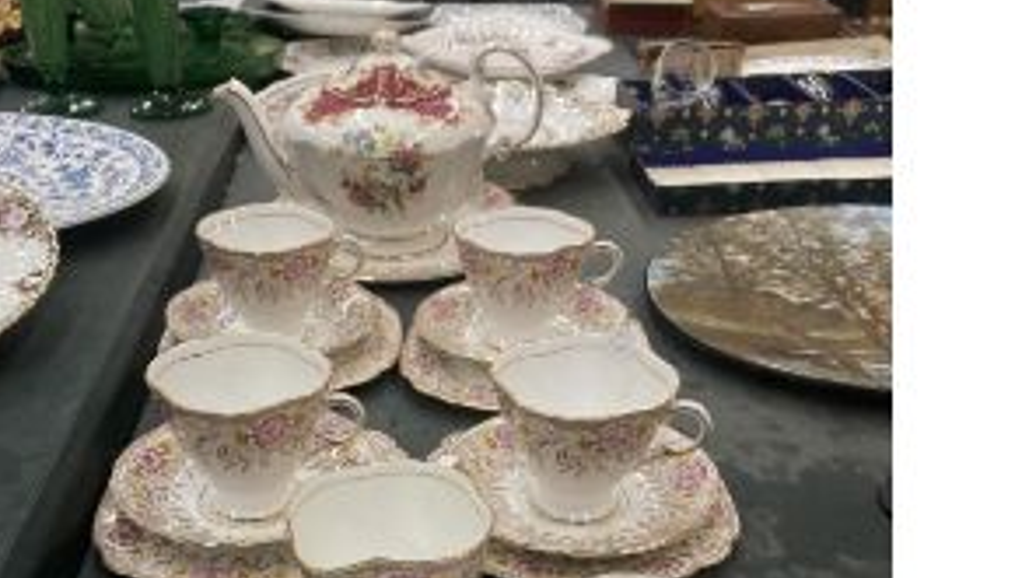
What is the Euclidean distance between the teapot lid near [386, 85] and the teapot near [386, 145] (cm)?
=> Approx. 4.9 centimeters.
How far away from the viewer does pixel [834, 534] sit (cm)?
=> Approx. 80.9 centimeters.
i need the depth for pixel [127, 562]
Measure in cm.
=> Approx. 76.8 centimeters.
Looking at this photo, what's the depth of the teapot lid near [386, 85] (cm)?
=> Approx. 102.1 centimeters.
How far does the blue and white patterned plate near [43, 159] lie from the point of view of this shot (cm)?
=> Approx. 108.0 centimeters.
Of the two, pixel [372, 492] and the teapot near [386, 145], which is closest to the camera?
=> Pixel [372, 492].
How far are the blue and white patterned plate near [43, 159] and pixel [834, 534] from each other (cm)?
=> Approx. 58.5 centimeters.
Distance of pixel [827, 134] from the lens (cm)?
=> Approx. 115.7 centimeters.
